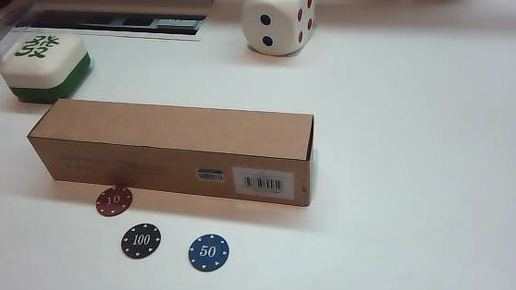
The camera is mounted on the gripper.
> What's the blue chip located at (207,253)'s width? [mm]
39 mm
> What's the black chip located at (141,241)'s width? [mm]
39 mm
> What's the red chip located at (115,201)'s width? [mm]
40 mm
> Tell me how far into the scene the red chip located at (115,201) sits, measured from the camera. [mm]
450 mm
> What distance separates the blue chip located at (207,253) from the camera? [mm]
394 mm
